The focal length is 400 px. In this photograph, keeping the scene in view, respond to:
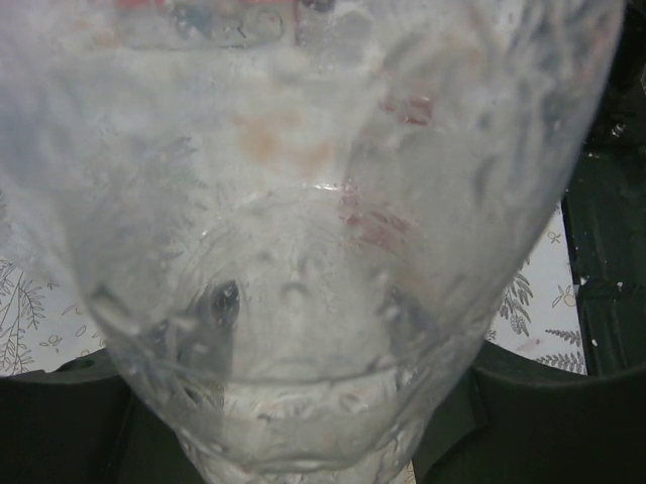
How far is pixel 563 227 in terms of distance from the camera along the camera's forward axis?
0.994ft

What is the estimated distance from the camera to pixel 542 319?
267 mm

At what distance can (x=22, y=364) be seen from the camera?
0.880ft

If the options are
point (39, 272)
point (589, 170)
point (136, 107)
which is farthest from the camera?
point (136, 107)

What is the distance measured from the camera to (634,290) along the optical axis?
0.904ft

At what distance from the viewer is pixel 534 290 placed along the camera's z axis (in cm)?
27.6

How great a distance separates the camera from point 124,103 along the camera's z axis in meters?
0.361

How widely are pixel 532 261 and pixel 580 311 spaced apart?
45mm

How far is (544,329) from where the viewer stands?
0.263 metres

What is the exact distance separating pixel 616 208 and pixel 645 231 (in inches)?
1.02

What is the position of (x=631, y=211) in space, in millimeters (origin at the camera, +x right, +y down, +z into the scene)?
(249, -27, 307)

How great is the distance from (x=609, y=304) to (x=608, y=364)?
0.144 ft

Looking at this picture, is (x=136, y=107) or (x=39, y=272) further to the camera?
(x=136, y=107)

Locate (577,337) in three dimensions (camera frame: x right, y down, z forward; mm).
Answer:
(174, 61, 259)

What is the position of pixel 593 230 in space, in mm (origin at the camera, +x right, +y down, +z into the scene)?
(214, -12, 301)

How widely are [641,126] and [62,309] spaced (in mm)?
495

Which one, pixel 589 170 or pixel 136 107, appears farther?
pixel 136 107

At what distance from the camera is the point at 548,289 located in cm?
27.6

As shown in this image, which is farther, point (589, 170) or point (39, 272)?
point (589, 170)

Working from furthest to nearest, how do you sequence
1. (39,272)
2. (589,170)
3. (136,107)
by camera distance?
(136,107)
(589,170)
(39,272)

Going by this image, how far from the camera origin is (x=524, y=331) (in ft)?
0.863

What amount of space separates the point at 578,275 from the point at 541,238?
1.42 inches

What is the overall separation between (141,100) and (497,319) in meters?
0.350
